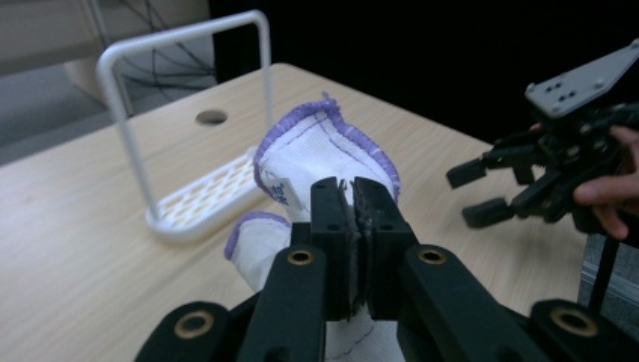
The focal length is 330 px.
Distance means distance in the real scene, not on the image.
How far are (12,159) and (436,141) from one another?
5.345 ft

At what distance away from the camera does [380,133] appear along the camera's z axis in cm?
51.8

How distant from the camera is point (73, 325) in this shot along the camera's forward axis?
264 mm

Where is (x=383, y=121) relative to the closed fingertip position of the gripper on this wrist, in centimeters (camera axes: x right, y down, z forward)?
(9.7, -10.8, 43.5)

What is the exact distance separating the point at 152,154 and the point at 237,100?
18.4cm

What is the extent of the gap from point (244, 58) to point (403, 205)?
1294 mm

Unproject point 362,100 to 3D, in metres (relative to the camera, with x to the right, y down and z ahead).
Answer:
(0.078, -0.148, 0.599)

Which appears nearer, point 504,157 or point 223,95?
point 504,157

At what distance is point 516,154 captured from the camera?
0.324 meters

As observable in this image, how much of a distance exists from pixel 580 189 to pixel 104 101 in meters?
1.940

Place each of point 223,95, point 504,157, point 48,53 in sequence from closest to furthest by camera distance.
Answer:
point 504,157, point 223,95, point 48,53

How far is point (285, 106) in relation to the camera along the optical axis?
561mm

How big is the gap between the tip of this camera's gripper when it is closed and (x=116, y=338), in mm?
254

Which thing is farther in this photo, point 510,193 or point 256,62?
point 256,62

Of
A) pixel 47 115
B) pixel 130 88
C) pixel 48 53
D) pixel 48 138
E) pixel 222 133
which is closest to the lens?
pixel 222 133

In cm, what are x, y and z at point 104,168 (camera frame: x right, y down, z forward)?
(-27.0, -1.6, 40.8)

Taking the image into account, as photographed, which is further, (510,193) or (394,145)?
(394,145)

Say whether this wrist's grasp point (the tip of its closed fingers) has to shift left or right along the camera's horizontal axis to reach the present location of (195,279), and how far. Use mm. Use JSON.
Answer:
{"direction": "left", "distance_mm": 125}

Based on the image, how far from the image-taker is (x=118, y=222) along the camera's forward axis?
1.134ft

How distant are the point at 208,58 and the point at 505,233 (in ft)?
7.315

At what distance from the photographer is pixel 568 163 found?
276 mm

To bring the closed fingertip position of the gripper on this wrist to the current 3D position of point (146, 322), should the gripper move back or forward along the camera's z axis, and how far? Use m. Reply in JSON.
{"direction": "forward", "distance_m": 0.157}

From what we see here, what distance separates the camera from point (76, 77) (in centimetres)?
173.1

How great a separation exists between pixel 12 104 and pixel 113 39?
69.6 cm

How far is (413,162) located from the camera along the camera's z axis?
1.533 ft

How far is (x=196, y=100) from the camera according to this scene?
1.816ft

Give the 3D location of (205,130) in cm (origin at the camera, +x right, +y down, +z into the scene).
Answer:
(-17.0, -7.6, 48.9)
